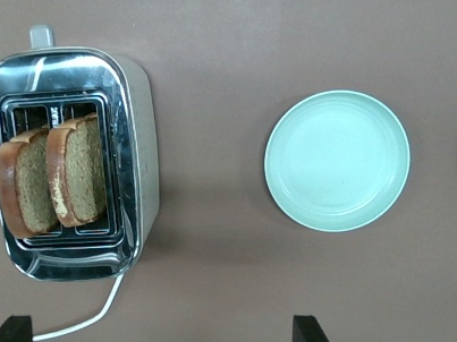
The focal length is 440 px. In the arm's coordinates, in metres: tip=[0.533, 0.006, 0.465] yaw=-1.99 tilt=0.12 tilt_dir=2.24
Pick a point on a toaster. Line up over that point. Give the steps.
Toaster: at (43, 86)
Where the gripper would land: (203, 136)
Gap right in the picture: about -0.153 m
Gap up in the picture: about 0.080 m
Picture right, in the arm's axes = (cos(yaw), sin(yaw)) = (cos(-1.99), sin(-1.99)) = (-0.407, -0.913)
Picture up, in the arm's axes = (-sin(yaw), cos(yaw)) = (0.913, -0.407)
Move = gap right * picture right + gap up * picture up = -0.153 * (-0.407, -0.913) + 0.080 * (0.913, -0.407) = (0.135, 0.107) m
New position = tip + move = (0.533, 0.006) + (0.135, 0.107) = (0.668, 0.113) m
Length of the move = sqrt(0.135^2 + 0.107^2) = 0.172 m
Already lined up (within 0.02 m)? 0.172 >= 0.02, so no
